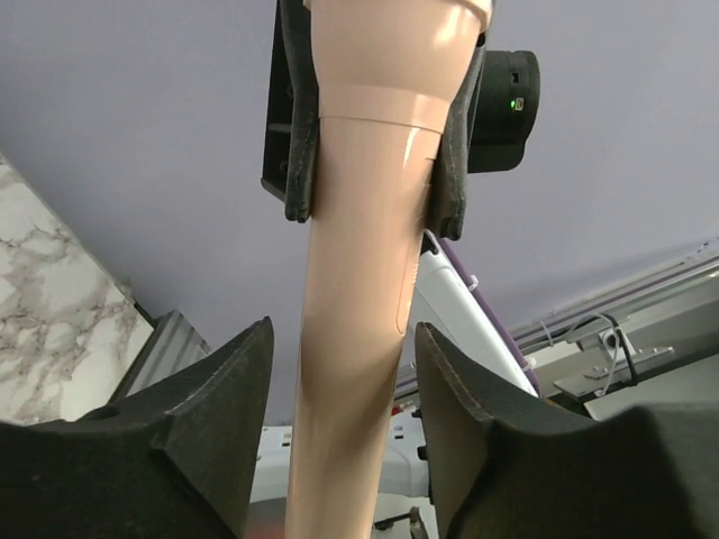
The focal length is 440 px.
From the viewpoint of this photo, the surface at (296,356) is 0.748 meters away.
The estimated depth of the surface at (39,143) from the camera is 0.543 meters.
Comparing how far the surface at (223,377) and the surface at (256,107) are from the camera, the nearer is the surface at (223,377).
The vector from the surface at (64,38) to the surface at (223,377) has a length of 0.577 meters.
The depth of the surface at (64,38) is 0.490 meters.
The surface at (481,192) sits 0.603 meters from the camera.
